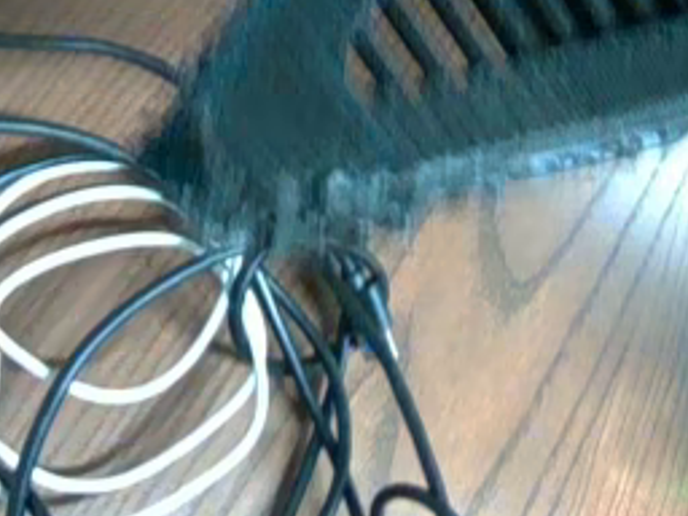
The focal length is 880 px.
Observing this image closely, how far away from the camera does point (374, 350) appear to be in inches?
11.82

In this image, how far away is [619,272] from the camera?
15.25 inches

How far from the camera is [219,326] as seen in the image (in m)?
0.284

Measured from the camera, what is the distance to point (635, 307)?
387 mm

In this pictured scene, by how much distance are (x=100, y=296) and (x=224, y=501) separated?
0.242 feet

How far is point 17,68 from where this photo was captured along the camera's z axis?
274 millimetres

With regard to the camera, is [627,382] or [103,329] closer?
[103,329]

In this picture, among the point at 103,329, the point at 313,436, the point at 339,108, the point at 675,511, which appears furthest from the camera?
the point at 675,511

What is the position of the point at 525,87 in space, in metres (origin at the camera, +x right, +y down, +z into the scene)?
(0.018, -0.017, 0.090)

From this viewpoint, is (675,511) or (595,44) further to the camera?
(675,511)

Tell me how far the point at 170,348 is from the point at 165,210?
4.5 centimetres

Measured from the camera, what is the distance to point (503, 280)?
352 millimetres

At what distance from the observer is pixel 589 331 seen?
1.208ft

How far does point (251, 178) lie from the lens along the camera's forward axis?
0.277 ft

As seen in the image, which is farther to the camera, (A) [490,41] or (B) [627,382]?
(B) [627,382]

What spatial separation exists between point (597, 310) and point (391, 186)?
30.7 cm

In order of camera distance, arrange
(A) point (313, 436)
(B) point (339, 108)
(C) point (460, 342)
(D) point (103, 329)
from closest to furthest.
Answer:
(B) point (339, 108), (D) point (103, 329), (A) point (313, 436), (C) point (460, 342)

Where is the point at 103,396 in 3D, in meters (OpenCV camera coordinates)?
(-0.071, 0.041, 0.256)

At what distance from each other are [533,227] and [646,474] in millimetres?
114

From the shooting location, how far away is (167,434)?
0.265m

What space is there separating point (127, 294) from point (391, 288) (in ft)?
0.323

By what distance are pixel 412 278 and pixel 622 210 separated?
0.417ft

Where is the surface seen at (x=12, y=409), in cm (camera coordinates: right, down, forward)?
(-9.4, 4.3, 24.4)
